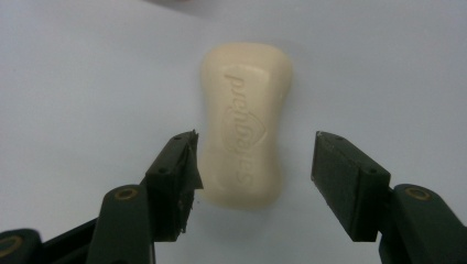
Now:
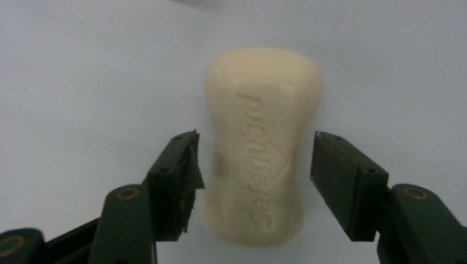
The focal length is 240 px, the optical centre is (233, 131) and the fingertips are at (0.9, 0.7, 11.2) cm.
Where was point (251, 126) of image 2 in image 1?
[236, 100]
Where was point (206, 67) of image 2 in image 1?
[200, 62]
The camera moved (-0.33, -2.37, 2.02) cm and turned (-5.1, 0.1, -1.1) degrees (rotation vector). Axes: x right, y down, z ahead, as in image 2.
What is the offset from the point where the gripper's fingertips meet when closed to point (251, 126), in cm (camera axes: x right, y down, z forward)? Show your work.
In image 1: (236, 100)
Lens distortion: small
Without the rotation = (236, 100) rotated by (5.1, -0.1, 1.1) degrees = (236, 78)
Disparity in y = 78 - 126 = -48 px
Pixels from centre = 78 - 131 = -53 px
Depth = (focal length · move down - pixels from centre · move ahead) / disparity = (240 · (-2.37) - (-53) · 2.02) / (-48) = (-568.8 - (-107.06)) / (-48) = -461.74 / (-48) = 9.6 cm
Right of the camera = (x - centre x) · depth / focal length = (251 - 233) · 9.6 / 240 = 0.7 cm
Down from the camera = (y - centre y) · depth / focal length = (126 - 131) · 9.6 / 240 = -0.2 cm
Offset = (right, down, depth) - fingertips = (0.7, -0.2, 9.6) - (0.9, 0.7, 11.2) = (-0.2, -0.9, -1.6) cm
Between the fingers? maybe
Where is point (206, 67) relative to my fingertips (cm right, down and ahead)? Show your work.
In image 1: (200, 62)
Lens distortion: small
Without the rotation = (200, 62) rotated by (5.1, -0.1, 1.1) degrees = (200, 38)
Disparity in y = 38 - 67 = -29 px
Pixels from centre = 38 - 131 = -93 px
Depth = (focal length · move down - pixels from centre · move ahead) / disparity = (240 · (-2.37) - (-93) · 2.02) / (-29) = (-568.8 - (-187.86)) / (-29) = -380.94 / (-29) = 13.1 cm
Right of the camera = (x - centre x) · depth / focal length = (206 - 233) · 13.1 / 240 = -1.5 cm
Down from the camera = (y - centre y) · depth / focal length = (67 - 131) · 13.1 / 240 = -3.5 cm
Offset = (right, down, depth) - fingertips = (-1.5, -3.5, 13.1) - (0.9, 0.7, 11.2) = (-2.4, -4.2, 1.9) cm
Between the fingers? no
